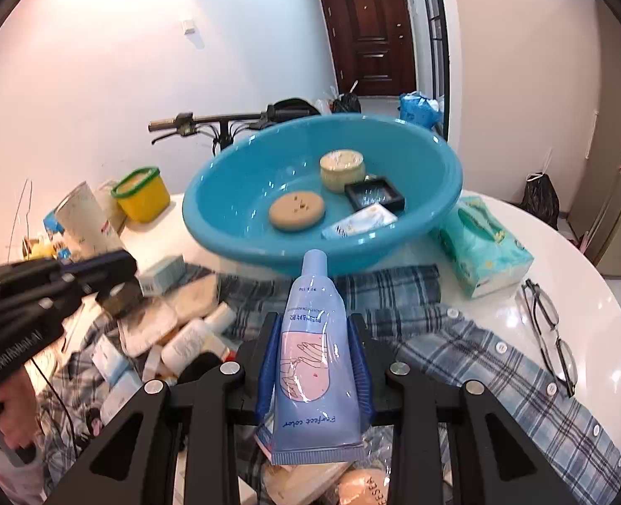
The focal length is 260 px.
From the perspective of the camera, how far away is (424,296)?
24.2 centimetres

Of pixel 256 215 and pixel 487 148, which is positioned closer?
pixel 256 215

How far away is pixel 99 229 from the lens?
31.6cm

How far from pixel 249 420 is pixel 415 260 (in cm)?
25.6

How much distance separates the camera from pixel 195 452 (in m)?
0.04

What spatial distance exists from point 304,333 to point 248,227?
0.927ft

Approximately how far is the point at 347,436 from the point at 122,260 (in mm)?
146

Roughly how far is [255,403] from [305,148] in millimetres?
427

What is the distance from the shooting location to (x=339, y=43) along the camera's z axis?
9.050ft

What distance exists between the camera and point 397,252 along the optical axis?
29.0 cm

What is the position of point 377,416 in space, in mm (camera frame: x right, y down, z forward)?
(20, 48, 63)

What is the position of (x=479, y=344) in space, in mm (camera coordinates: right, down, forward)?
(157, 86, 190)

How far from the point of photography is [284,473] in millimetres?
129

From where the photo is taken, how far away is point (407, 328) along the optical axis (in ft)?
0.72

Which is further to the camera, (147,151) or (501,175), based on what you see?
(501,175)

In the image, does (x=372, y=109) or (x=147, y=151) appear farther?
(x=372, y=109)

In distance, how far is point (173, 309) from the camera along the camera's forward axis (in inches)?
9.78

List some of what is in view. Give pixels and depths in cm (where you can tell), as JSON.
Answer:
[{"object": "blue tube", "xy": [317, 351], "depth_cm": 9.5}, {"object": "yellow tub", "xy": [141, 193], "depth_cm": 41.8}, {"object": "green tissue pack", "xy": [485, 247], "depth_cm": 21.4}, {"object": "paper cup", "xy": [89, 222]}, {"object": "white table", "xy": [577, 295]}, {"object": "plaid shirt", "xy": [499, 364], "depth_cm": 17.1}]
